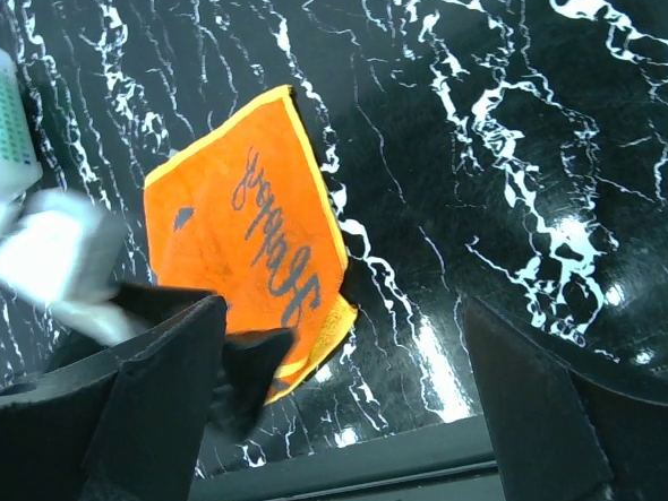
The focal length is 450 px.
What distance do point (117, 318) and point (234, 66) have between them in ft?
0.962

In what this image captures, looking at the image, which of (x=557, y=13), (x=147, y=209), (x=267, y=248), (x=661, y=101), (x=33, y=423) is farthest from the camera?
(x=147, y=209)

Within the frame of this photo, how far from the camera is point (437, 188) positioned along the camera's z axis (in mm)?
334

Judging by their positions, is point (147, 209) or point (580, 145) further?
point (147, 209)

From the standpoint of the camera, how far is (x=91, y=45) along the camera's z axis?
0.540m

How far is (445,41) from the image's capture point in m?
0.325

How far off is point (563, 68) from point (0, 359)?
84.0cm

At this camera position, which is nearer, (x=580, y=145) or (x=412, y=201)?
(x=580, y=145)

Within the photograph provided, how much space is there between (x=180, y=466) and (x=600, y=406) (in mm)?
97

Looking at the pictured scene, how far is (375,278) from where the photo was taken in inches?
14.38

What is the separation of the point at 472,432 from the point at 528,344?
26.7 cm

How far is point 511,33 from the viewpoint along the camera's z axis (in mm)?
301

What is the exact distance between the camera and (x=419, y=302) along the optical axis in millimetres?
347

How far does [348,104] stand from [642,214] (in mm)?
229

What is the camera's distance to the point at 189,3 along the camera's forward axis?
0.454 metres

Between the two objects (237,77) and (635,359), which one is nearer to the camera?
(635,359)

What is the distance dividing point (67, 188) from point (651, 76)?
62.8 cm

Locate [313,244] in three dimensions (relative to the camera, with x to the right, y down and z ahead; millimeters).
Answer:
(-18, -5, 385)

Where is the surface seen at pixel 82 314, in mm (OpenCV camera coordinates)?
(-123, 32, 219)

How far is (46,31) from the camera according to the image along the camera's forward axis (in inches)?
23.10

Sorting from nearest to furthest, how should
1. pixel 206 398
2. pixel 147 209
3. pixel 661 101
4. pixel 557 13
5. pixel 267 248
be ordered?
pixel 206 398 < pixel 661 101 < pixel 557 13 < pixel 267 248 < pixel 147 209

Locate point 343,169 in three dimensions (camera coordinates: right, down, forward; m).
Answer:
(0.008, -0.069, 0.374)

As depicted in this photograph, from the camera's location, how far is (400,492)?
36.3 cm
